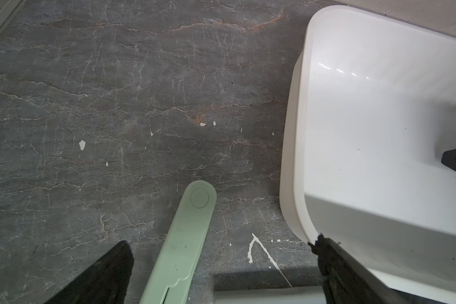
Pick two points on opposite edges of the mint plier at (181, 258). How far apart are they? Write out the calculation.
Real size ≈ 3.2 cm
Edge pixels: (161, 250), (196, 264)
Size in pixels = √((196 − 161)² + (264 − 250)²) = 38 px
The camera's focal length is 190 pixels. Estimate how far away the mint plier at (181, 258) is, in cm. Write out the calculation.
Distance = focal length × real size / size in pixels = 190 × 3.2 / 38 = 16.0 cm
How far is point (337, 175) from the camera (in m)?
0.221
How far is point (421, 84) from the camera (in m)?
0.262
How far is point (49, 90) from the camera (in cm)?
21.7
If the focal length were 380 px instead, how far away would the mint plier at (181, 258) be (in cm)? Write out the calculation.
Distance = focal length × real size / size in pixels = 380 × 3.2 / 38 = 32.0 cm
